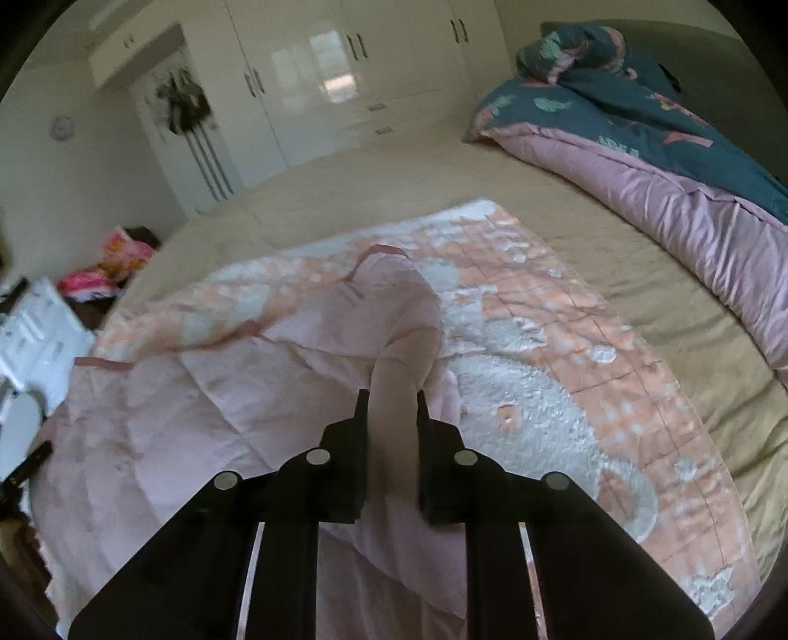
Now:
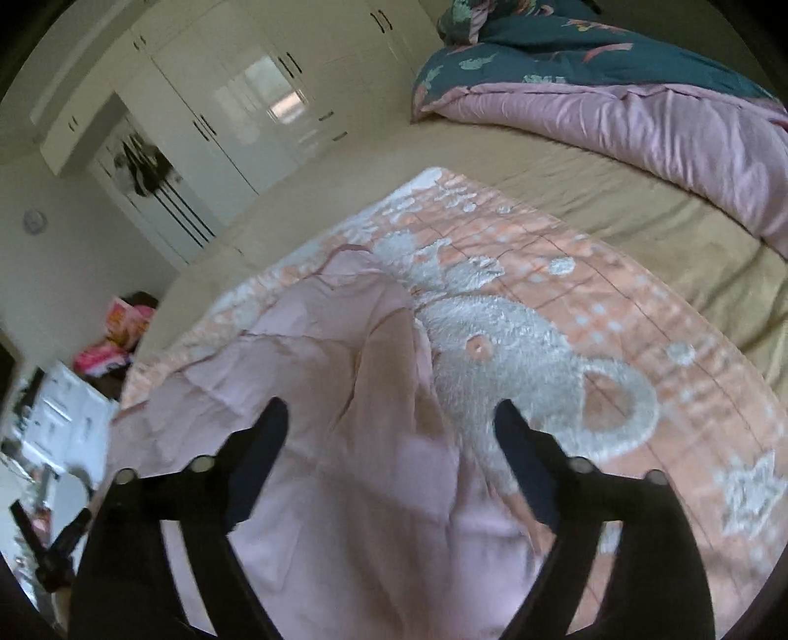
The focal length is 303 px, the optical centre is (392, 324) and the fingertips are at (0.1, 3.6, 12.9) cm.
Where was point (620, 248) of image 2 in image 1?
[657, 350]
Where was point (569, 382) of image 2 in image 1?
[586, 475]
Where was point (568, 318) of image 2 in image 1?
[599, 411]
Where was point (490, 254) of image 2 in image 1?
[536, 319]
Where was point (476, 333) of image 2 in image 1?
[508, 401]
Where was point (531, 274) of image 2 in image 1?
[572, 354]
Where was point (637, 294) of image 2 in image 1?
[662, 402]
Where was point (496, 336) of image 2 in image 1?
[528, 410]
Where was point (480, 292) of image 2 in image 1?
[520, 358]
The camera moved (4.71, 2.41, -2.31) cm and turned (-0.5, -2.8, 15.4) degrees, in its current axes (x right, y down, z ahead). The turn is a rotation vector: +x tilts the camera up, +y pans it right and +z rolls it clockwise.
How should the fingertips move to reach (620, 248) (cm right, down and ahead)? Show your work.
Same point in image 1: (657, 350)
Lens distortion: too large to triangulate
Depth by eye ≈ 21.3 cm
Right of the camera ≈ 21.0 cm
Down from the camera ≈ -6.9 cm
Offset = (right, down, depth) - fingertips = (21.0, -6.9, 21.3) - (0.1, 3.6, 12.9) = (20.9, -10.5, 8.4) cm
Would closing now pinch that exact spot? no
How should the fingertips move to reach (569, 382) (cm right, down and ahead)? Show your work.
Same point in image 1: (586, 475)
Lens distortion: too large to triangulate
Depth by eye ≈ 17.3 cm
Right of the camera ≈ 11.7 cm
Down from the camera ≈ 3.8 cm
Offset = (right, down, depth) - fingertips = (11.7, 3.8, 17.3) - (0.1, 3.6, 12.9) = (11.6, 0.2, 4.4) cm
Would closing now pinch that exact spot? no
